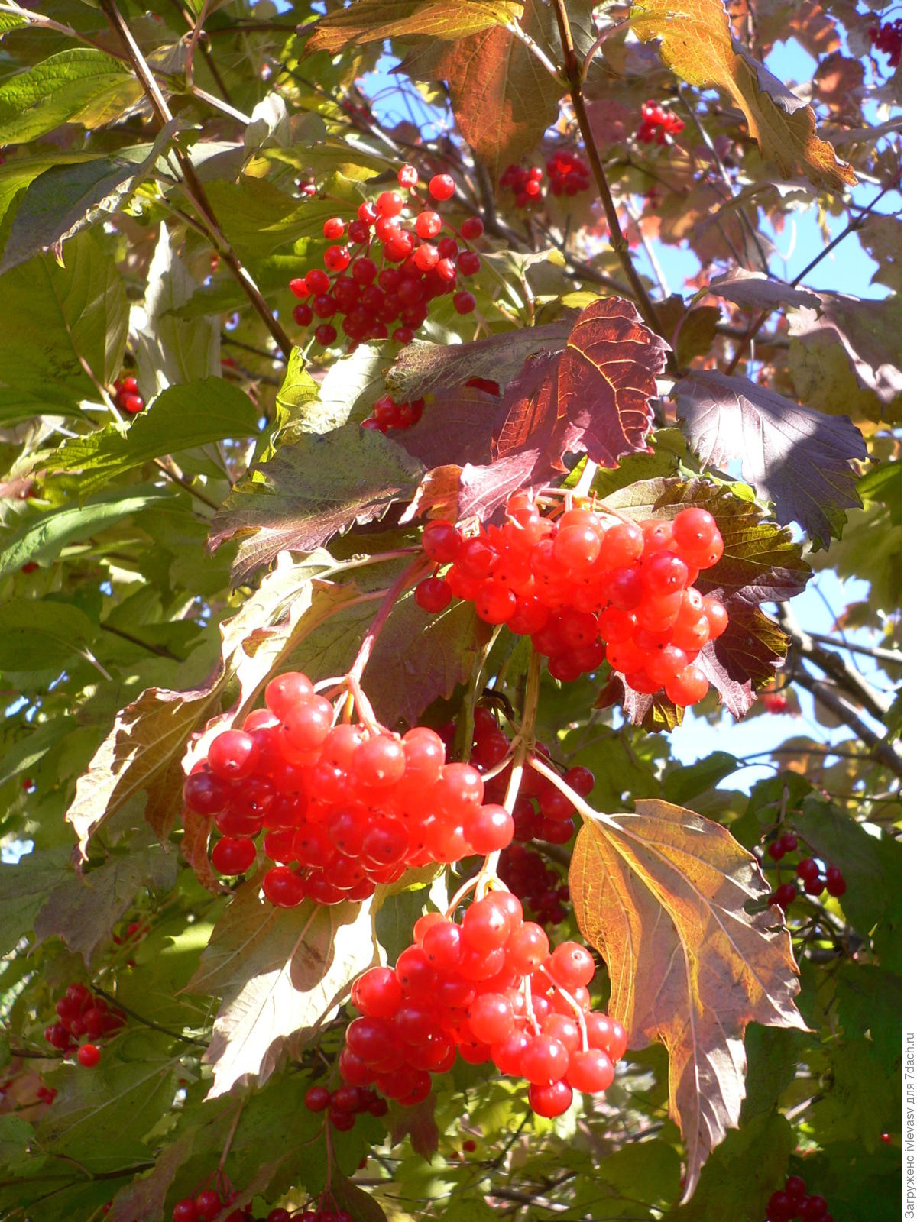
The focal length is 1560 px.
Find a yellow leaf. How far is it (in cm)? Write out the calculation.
Position in the image: (684, 953)
Endpoints: (639, 803), (735, 1126)
Apparent size = sqrt((735 - 639)^2 + (1126 - 803)^2) = 337 px
Real size: about 6.0 cm
Depth = focal length * real size / apparent size = 1560 * 6.0 / 337 = 27.8 cm
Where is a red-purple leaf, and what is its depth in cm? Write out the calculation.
Position in the image: (776, 449)
Endpoints: (678, 383), (859, 505)
Apparent size = sqrt((859 - 678)^2 + (505 - 383)^2) = 218 px
Real size: about 5.1 cm
Depth = focal length * real size / apparent size = 1560 * 5.1 / 218 = 36.5 cm
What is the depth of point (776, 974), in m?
0.267
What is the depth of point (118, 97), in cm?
42.3
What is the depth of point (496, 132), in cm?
41.0
